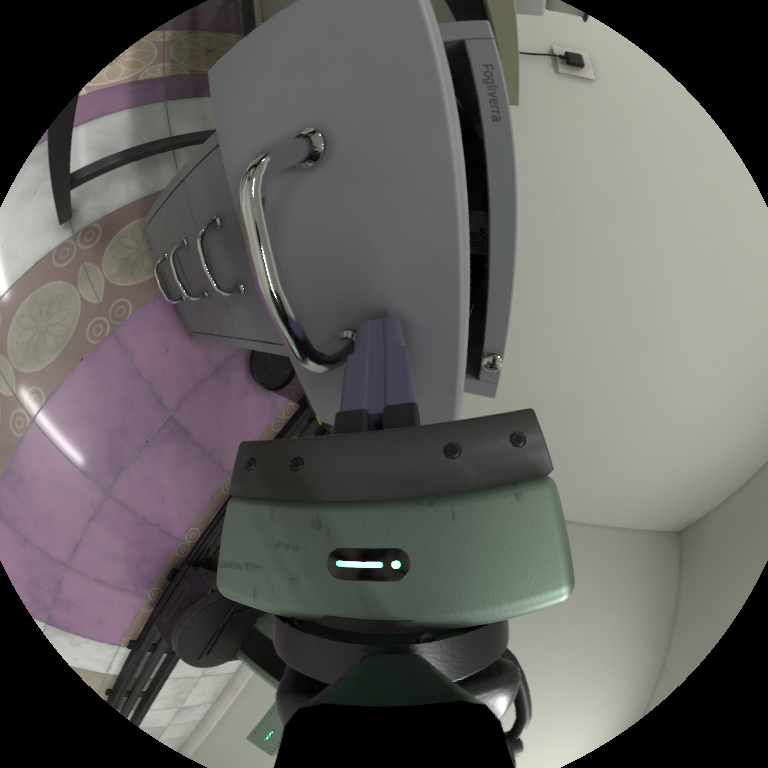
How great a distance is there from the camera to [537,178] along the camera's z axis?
35.4cm

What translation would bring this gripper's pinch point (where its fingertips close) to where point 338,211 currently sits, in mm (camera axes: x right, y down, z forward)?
(-21, -58, -36)

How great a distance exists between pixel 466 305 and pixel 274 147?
10.4 centimetres

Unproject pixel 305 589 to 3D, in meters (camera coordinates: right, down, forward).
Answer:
(-0.018, 0.048, 0.044)

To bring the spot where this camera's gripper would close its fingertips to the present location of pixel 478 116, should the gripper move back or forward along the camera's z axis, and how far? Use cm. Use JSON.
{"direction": "forward", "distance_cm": 7.9}

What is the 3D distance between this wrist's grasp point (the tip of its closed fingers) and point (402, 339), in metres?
0.024

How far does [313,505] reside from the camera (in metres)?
0.059

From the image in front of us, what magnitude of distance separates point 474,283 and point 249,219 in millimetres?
416

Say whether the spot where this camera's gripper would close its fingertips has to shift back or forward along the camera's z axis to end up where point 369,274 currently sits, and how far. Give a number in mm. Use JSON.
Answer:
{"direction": "back", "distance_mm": 18}

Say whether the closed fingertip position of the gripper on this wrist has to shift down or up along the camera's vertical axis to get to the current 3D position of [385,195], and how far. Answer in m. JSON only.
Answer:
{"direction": "up", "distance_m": 0.056}

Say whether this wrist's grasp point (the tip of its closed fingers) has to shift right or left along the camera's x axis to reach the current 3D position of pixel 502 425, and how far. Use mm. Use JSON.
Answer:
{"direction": "right", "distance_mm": 31}

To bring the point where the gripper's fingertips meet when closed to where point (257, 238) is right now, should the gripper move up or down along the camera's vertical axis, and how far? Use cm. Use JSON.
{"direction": "up", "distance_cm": 3.1}

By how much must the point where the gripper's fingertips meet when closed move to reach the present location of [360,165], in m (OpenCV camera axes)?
(-0.010, -0.069, -0.055)

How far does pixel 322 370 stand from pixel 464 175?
0.107 metres

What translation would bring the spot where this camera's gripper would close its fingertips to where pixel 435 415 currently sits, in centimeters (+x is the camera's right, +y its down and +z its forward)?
(3.2, 3.9, 2.9)

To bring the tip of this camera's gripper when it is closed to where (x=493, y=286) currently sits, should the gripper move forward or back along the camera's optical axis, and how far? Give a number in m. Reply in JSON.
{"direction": "forward", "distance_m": 0.053}

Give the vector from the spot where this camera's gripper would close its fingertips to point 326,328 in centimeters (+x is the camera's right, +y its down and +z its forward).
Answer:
(-3.5, -1.5, 1.9)

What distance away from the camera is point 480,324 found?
336 millimetres

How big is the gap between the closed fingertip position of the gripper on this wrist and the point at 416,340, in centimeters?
1.7

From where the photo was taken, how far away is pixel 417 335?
124 mm
